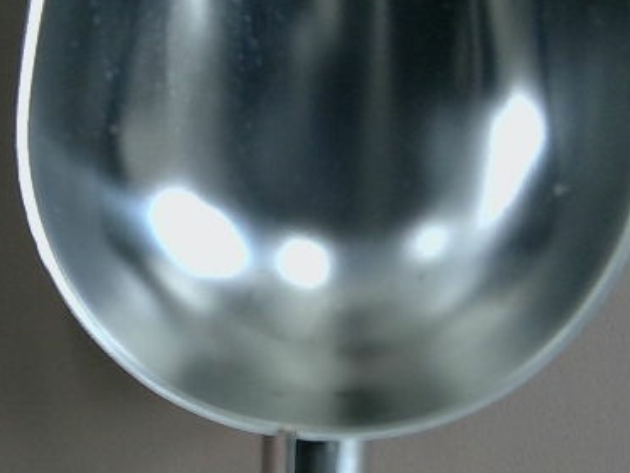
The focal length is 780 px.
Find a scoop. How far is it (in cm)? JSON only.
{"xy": [337, 138], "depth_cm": 14.3}
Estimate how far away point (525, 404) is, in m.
0.170
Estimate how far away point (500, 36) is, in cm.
13.7
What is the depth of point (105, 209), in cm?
13.9
